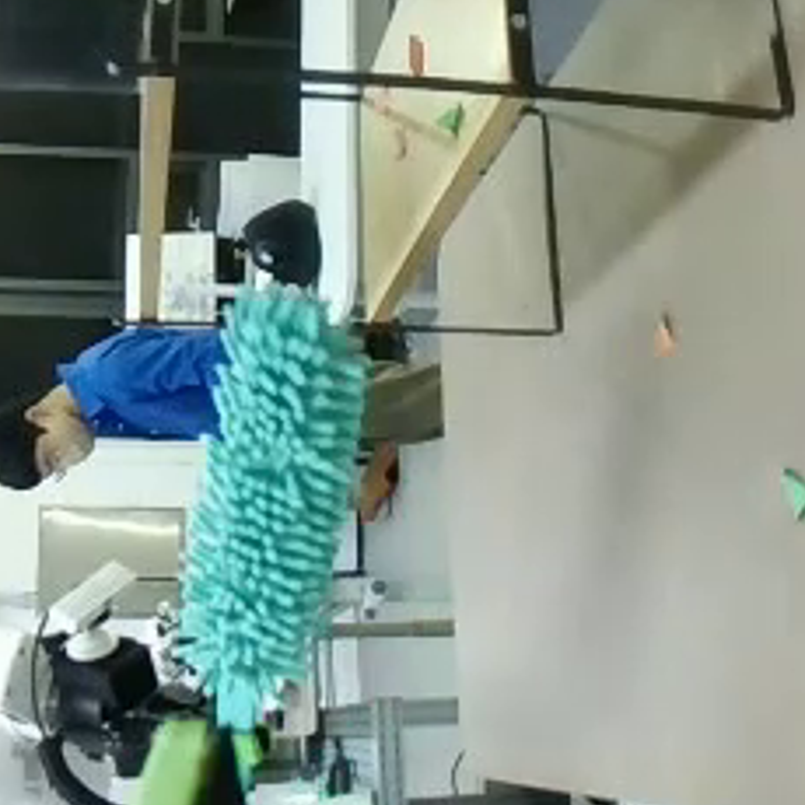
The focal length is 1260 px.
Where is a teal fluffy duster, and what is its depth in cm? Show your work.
Pixel: (271, 516)
Endpoints: (200, 497), (345, 524)
Apparent size = √((345 - 200)² + (524 - 497)²) = 147 px
Physical size ≈ 9.6 cm
Depth = focal length · physical size / apparent size = 1260 · 9.6 / 147 = 82.3 cm
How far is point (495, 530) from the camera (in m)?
1.214
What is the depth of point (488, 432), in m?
1.235
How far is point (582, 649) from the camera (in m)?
0.972
